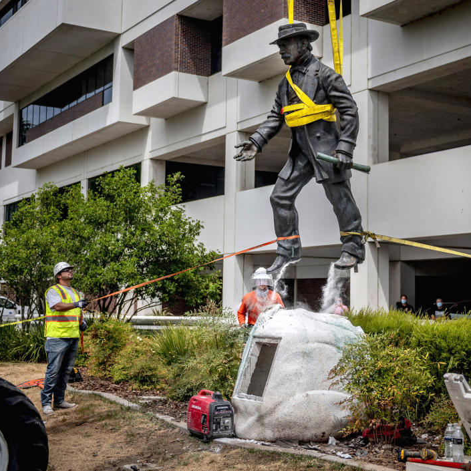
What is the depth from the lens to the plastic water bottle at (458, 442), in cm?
586.3
